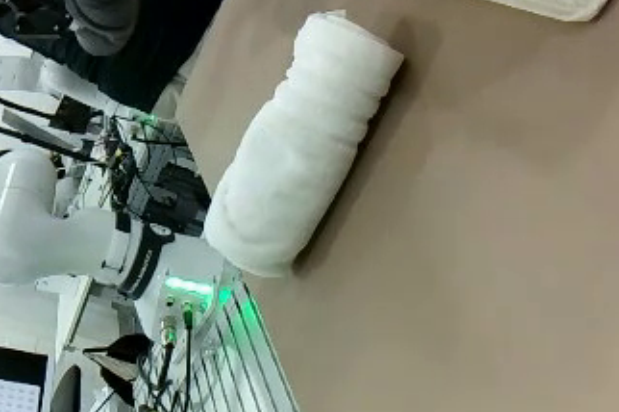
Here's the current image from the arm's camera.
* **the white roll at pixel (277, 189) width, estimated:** 8.3cm
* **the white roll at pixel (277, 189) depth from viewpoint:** 52.1cm
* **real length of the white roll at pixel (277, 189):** 20.8cm
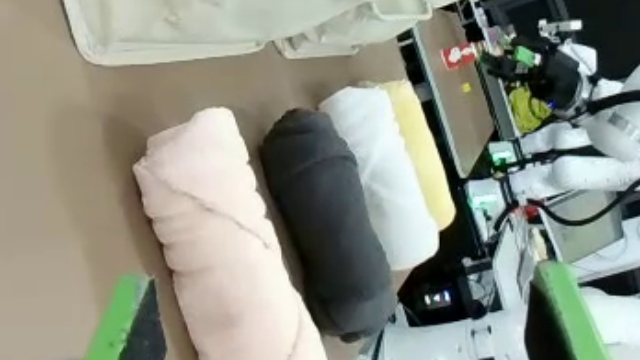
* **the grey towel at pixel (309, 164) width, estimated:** 6.7cm
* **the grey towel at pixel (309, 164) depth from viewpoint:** 55.1cm
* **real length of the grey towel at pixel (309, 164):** 20.5cm
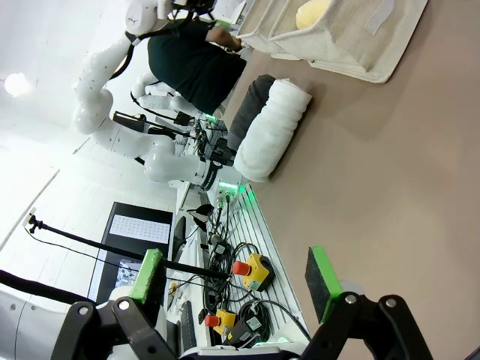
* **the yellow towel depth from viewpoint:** 42.9cm
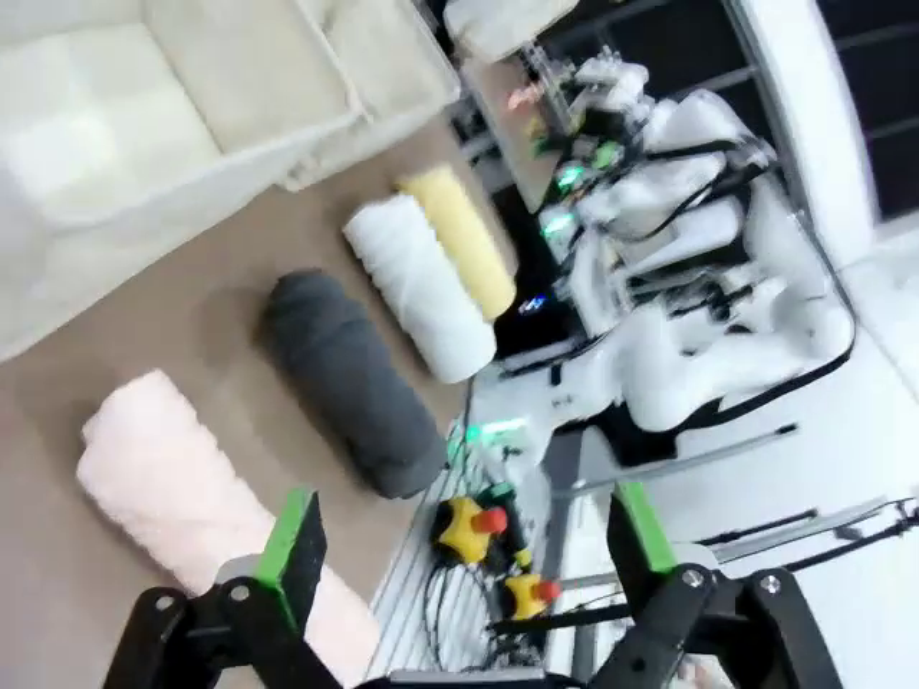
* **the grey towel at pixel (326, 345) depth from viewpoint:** 36.6cm
